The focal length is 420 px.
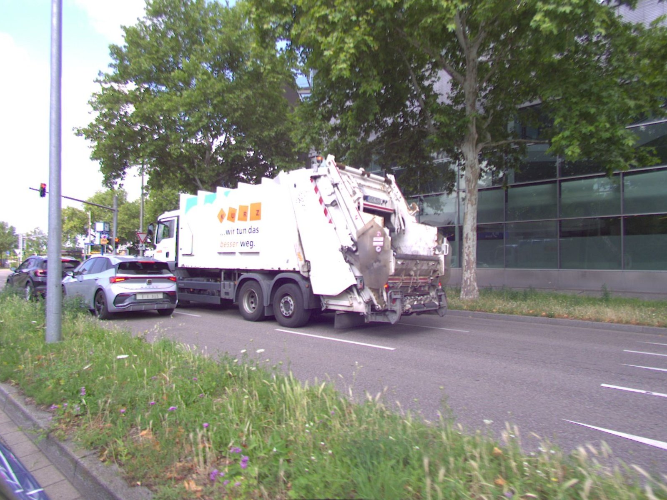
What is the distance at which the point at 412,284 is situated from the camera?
23.4 feet

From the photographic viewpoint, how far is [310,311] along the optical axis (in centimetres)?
907

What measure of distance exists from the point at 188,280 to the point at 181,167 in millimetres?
18366

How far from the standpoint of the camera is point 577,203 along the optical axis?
82.9ft

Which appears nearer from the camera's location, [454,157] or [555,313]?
[555,313]

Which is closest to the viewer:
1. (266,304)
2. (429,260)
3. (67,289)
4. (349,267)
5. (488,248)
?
(488,248)

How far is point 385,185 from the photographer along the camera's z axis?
759 centimetres

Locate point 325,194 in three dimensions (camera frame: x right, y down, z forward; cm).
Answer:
(-15, -111, 857)

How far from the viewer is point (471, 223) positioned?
659 centimetres

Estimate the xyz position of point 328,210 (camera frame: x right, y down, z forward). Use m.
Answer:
(-0.10, -0.79, 8.52)

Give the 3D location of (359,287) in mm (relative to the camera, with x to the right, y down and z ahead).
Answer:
(558, 757, 8725)

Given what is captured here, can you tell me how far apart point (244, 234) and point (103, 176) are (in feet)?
19.0

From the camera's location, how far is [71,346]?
5519mm

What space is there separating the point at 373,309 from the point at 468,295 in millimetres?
1795

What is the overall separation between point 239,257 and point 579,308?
10056mm

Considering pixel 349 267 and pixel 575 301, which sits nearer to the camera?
pixel 349 267

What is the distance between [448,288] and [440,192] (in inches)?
60.9

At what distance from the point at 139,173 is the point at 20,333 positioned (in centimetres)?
1850

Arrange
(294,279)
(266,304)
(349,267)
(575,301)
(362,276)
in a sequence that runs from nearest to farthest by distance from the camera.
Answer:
1. (349,267)
2. (362,276)
3. (266,304)
4. (294,279)
5. (575,301)

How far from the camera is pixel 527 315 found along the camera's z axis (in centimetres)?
715

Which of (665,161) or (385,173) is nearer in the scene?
(385,173)

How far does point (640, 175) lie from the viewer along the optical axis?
18.8 meters

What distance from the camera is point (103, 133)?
4626mm
